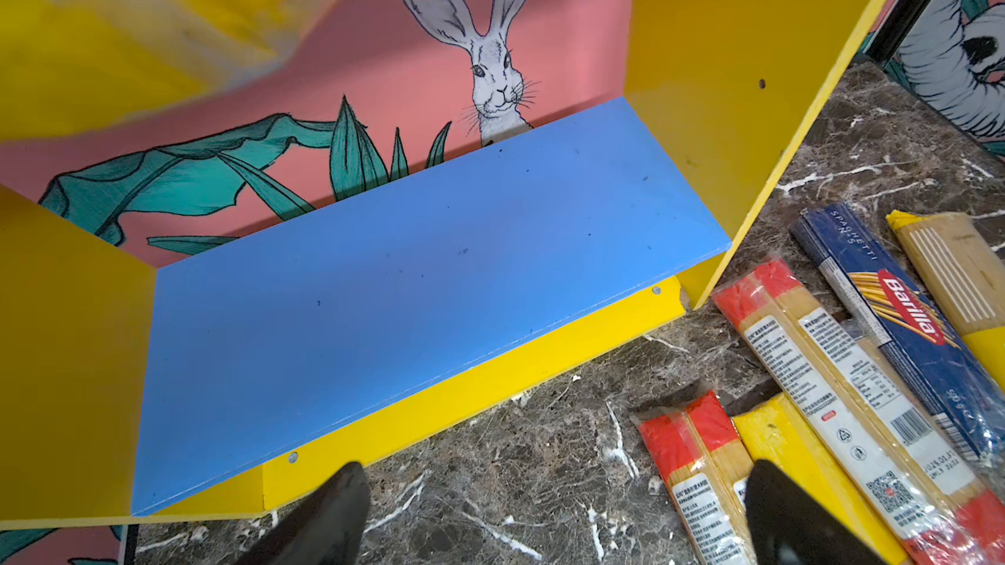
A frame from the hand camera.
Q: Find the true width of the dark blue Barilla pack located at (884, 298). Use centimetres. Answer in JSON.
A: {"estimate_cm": 7.4}
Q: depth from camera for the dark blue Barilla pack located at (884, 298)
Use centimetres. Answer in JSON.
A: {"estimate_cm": 41.5}
